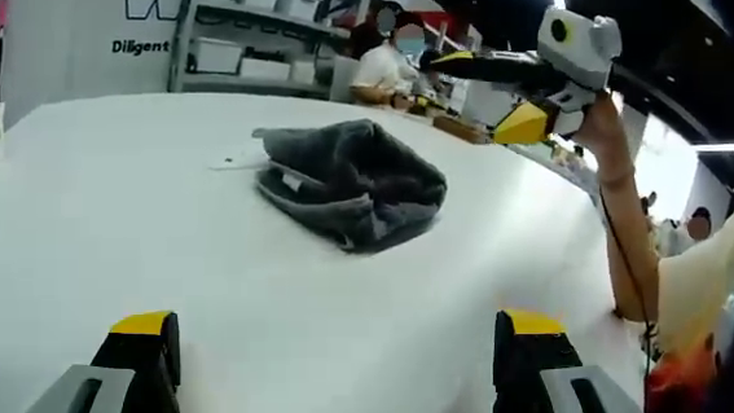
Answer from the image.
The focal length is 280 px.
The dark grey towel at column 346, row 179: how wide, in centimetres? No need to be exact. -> about 11 centimetres
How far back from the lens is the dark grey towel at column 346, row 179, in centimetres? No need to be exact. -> about 24 centimetres
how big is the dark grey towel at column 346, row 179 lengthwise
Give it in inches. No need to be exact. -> about 8 inches
